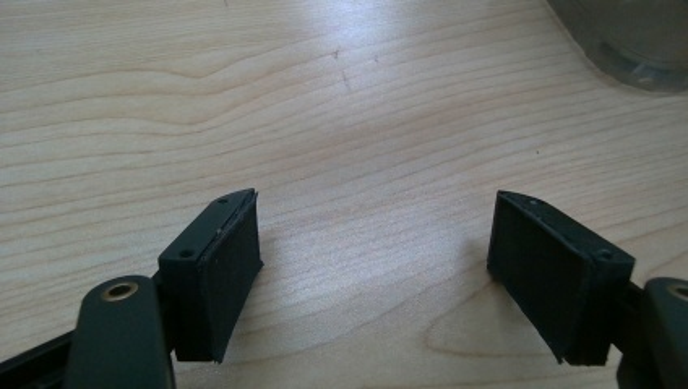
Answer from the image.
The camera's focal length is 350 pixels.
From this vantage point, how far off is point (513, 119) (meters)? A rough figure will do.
0.13 m.
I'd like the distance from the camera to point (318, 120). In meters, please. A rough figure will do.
0.13 m.
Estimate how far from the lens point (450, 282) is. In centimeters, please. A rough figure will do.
10 cm.
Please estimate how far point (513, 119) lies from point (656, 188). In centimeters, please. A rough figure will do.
5 cm.
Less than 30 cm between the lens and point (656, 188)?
Yes.
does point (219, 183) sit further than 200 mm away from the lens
No.
